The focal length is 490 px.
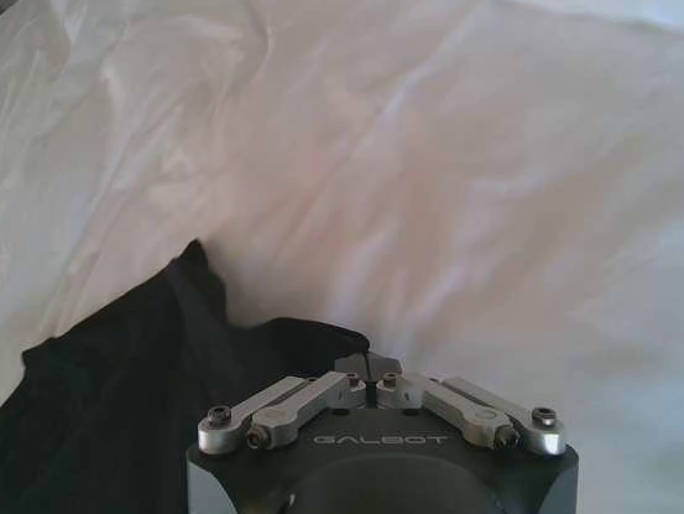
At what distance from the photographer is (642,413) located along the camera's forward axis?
0.18 m

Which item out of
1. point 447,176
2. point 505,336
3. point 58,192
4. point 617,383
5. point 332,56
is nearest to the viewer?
point 617,383

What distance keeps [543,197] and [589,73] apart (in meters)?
0.07

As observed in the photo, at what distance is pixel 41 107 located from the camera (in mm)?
670

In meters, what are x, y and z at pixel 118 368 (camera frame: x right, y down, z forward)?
(-0.160, 0.080, 0.346)

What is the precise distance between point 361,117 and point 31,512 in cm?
34.4

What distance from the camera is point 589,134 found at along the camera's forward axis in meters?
0.23

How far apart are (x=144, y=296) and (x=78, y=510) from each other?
5.77 inches

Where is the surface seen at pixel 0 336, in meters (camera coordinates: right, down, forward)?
(-0.317, 0.074, 0.447)

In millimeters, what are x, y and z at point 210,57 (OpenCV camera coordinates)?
(-135, -205, 496)

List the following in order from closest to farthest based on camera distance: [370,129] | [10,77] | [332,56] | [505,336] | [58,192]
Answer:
1. [505,336]
2. [370,129]
3. [332,56]
4. [58,192]
5. [10,77]

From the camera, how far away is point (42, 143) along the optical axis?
1.977 ft

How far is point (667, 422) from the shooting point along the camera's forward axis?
0.562 feet

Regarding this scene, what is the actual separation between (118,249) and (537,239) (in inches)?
13.81

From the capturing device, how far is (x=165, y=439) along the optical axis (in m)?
0.30

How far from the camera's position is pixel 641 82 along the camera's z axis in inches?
8.95

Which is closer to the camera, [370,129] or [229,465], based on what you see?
[229,465]

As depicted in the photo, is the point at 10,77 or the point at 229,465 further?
the point at 10,77

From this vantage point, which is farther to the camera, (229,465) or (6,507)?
(6,507)

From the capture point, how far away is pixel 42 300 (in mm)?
446

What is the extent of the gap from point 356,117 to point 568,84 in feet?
0.44

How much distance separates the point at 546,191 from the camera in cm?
23.5

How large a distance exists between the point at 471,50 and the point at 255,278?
0.651 ft
